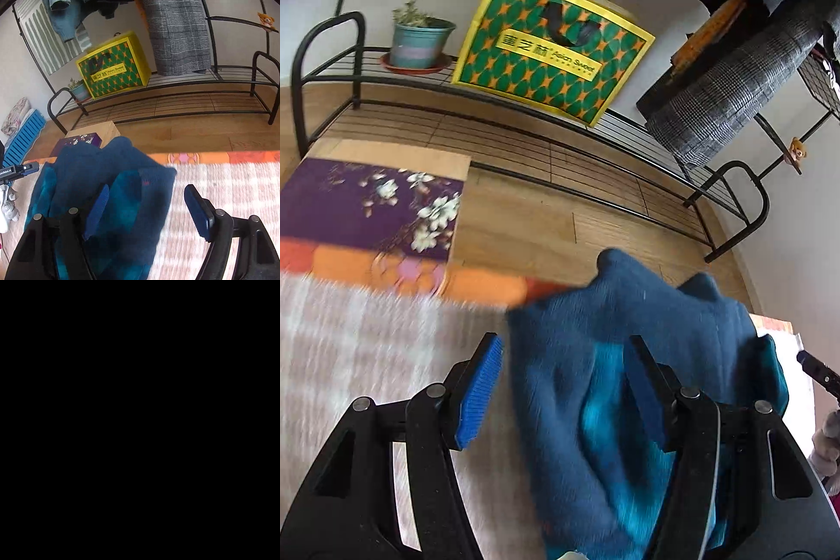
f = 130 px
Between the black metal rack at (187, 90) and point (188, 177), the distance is 84.3 cm.
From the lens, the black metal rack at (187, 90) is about 87.2 cm away.
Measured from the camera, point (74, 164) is 24.9 cm away.
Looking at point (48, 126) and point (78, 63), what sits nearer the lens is point (78, 63).
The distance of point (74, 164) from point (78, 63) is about 61.2 cm.
